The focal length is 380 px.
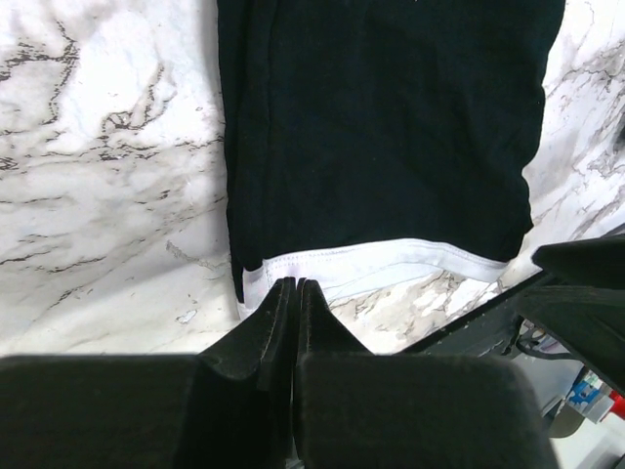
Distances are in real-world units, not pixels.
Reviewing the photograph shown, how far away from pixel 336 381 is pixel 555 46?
10.85 inches

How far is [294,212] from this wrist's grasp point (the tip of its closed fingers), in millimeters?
33

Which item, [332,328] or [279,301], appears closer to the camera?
[332,328]

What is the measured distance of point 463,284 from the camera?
311 millimetres

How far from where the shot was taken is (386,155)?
0.588 feet

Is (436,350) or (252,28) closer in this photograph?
(252,28)

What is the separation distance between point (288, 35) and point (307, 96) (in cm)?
2.3

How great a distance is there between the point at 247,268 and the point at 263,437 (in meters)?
0.101

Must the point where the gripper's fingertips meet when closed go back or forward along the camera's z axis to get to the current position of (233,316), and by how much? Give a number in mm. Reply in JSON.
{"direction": "forward", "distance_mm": 38}

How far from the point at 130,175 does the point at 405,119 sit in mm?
116

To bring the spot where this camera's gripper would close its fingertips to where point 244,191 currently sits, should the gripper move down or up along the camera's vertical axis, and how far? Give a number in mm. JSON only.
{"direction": "up", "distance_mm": 36}

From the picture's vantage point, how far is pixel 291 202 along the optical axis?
160 millimetres

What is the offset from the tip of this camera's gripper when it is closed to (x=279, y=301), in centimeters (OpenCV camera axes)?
(-0.4, -0.1, -3.6)

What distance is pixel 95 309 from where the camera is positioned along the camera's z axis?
14.5 centimetres

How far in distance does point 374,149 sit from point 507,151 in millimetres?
75

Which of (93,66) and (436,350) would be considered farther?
(436,350)

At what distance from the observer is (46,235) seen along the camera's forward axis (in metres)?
0.124

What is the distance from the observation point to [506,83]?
18.1cm

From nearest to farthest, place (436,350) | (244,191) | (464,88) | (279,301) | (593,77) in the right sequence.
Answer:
(279,301)
(244,191)
(464,88)
(593,77)
(436,350)

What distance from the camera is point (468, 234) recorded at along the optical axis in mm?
225

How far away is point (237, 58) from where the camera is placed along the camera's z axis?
0.122 m

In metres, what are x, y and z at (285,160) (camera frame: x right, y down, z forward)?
(-0.012, -0.030, 0.148)

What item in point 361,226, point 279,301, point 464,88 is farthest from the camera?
point 361,226

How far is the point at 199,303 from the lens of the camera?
0.172 meters

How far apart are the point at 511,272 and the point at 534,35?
0.234 metres

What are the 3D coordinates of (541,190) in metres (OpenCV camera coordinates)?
(0.185, -0.040, 0.311)

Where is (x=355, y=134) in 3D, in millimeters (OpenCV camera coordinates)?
(17, -45, 165)
